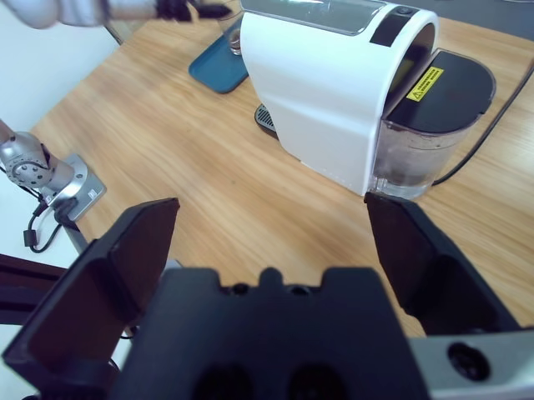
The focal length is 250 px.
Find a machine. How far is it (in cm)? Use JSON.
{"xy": [334, 92], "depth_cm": 24.9}
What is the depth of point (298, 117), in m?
0.326
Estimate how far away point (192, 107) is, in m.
0.574
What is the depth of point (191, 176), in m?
0.492
